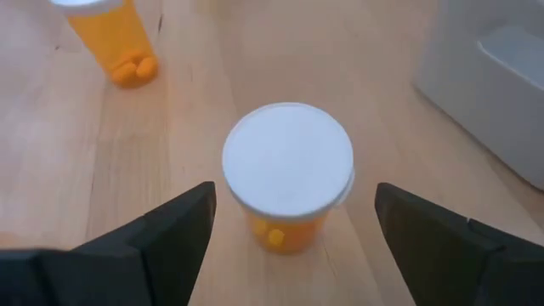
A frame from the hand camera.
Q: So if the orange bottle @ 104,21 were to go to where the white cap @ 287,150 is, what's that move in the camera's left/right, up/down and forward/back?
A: right by 4.2 inches, down by 3.1 inches, back by 2.8 inches
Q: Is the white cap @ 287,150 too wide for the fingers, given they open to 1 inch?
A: yes
